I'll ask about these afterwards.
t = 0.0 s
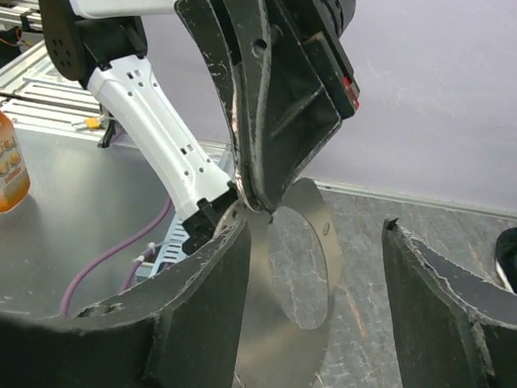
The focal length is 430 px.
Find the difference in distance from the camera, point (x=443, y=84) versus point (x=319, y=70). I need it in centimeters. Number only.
46.0
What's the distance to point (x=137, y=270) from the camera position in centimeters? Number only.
60.6
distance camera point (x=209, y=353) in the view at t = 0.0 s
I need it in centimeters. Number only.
9.6
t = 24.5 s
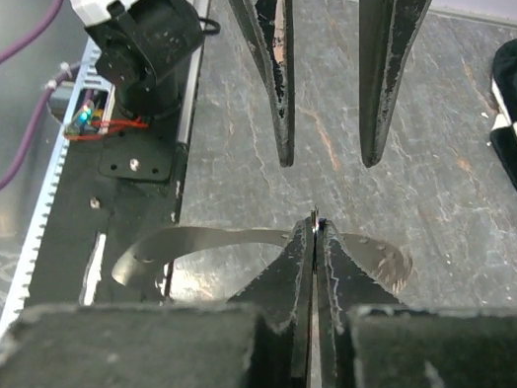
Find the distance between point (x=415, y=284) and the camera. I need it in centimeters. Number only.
43.4
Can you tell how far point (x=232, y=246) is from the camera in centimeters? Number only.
43.6
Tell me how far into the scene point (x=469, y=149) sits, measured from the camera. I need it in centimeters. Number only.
51.4
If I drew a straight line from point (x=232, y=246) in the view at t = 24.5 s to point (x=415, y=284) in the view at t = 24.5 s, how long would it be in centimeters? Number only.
19.4
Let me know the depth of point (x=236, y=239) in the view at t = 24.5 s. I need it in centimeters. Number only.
43.8
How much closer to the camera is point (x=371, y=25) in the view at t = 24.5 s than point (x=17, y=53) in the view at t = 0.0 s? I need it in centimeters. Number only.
106.8
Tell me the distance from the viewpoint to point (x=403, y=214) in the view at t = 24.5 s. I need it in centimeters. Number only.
46.7
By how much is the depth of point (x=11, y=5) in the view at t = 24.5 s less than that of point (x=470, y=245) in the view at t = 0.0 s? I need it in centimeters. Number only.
16.4
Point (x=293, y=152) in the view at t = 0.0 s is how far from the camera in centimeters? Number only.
22.5
